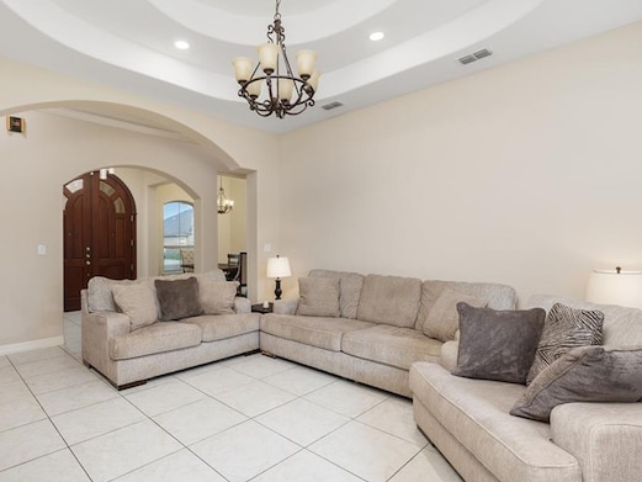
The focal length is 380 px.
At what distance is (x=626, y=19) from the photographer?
293 cm

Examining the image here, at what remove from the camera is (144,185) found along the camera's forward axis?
768 centimetres

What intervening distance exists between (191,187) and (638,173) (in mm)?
5583

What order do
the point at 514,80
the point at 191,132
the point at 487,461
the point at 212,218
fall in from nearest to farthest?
1. the point at 487,461
2. the point at 514,80
3. the point at 191,132
4. the point at 212,218

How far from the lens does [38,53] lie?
3033mm

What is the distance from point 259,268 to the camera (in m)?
5.28

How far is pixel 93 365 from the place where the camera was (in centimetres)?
360

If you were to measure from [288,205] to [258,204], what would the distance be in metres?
0.45

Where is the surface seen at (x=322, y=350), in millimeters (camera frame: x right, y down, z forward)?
(0, 1064, 3644)

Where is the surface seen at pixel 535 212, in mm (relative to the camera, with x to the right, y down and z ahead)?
(1833, -242, 3384)

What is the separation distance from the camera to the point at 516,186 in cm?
349

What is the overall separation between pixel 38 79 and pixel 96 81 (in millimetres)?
485

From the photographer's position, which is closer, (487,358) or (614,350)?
(614,350)

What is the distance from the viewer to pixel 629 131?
2975 mm

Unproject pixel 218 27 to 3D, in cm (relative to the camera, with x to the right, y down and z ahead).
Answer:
(-91, -187, 326)

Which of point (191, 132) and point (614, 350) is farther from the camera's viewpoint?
point (191, 132)

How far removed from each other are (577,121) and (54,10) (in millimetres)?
4251

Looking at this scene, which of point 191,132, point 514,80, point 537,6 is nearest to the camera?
point 537,6

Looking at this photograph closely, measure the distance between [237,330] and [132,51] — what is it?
9.62 feet

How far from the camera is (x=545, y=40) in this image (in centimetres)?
316

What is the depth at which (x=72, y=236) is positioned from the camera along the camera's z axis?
6.42 m

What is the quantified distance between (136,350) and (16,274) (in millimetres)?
2368
